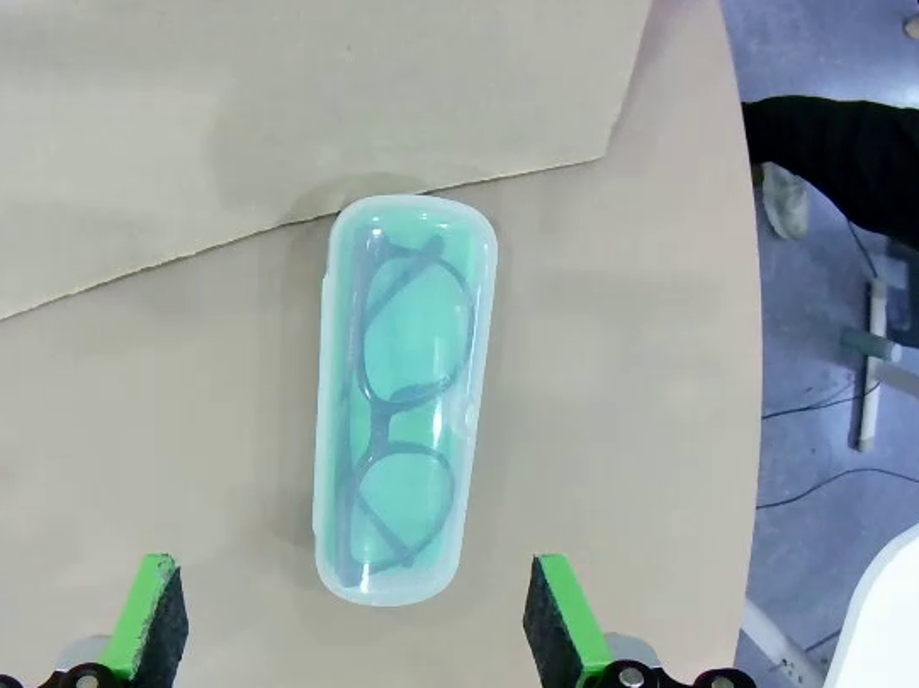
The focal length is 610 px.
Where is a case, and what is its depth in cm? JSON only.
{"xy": [405, 401], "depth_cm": 22.4}
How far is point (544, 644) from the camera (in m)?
0.12
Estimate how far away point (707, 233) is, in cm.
24.8
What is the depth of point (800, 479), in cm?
144.1
